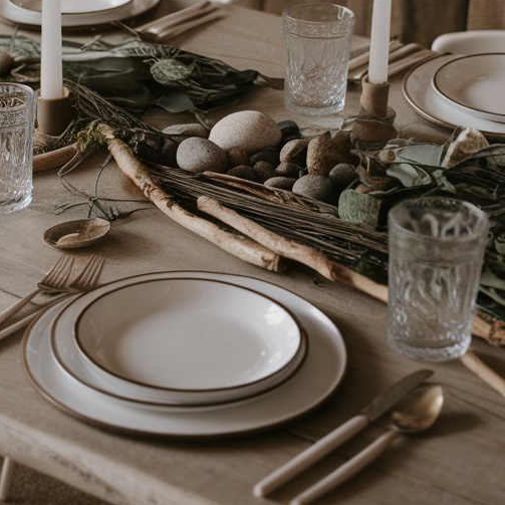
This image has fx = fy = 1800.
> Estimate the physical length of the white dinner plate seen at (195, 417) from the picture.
0.26 metres
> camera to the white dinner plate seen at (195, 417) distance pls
1.50 metres
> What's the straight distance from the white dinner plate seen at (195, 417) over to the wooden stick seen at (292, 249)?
0.27 metres
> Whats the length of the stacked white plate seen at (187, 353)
0.28 metres
